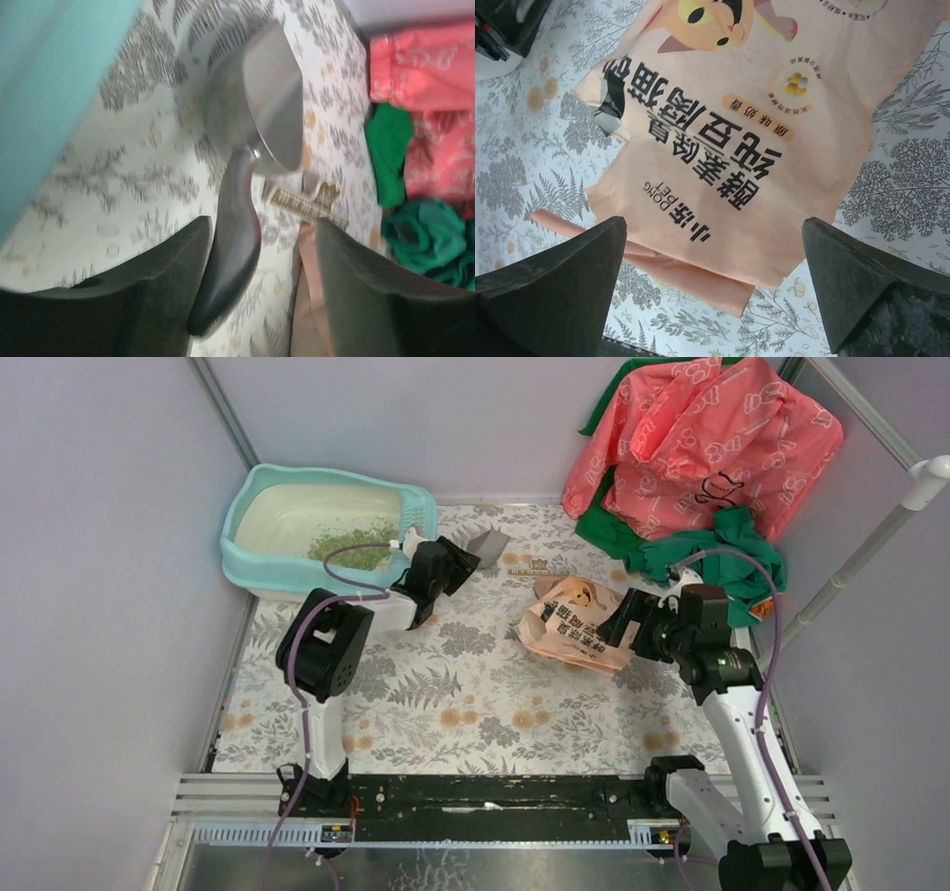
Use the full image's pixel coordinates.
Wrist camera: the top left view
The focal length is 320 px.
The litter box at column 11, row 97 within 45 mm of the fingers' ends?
No.
